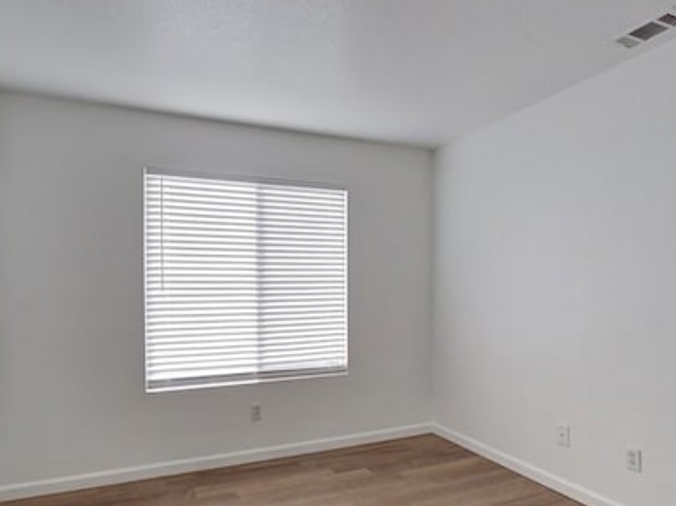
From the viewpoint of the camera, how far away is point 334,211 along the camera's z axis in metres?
3.97

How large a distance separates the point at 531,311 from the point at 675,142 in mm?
1296

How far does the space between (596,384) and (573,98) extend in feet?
5.81

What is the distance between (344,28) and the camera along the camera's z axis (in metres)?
2.33

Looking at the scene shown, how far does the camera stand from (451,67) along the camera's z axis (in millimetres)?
2766

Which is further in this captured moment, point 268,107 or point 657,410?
point 268,107

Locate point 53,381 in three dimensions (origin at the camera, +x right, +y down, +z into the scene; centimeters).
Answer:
(-186, 84, 292)

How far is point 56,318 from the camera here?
2957 mm

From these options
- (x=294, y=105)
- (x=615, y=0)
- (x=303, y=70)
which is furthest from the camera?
(x=294, y=105)

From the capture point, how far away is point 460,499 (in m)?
2.84

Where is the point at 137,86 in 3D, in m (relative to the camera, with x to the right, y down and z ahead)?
(-1.23, -1.00, 2.91)

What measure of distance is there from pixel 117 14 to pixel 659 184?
9.17 ft

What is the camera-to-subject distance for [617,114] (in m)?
2.80

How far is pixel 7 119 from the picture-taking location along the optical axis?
2.94 m

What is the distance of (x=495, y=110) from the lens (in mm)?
3473

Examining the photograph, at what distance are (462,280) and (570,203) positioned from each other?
113 centimetres

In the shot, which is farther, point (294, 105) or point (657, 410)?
point (294, 105)

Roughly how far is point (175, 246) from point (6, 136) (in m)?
1.20

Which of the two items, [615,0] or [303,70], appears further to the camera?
[303,70]

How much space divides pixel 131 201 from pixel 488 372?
9.58 ft

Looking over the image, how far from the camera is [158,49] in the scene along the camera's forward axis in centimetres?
248

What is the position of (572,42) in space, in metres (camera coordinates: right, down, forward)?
(1.18, -1.05, 2.52)

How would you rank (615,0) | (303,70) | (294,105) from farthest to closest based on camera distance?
(294,105)
(303,70)
(615,0)
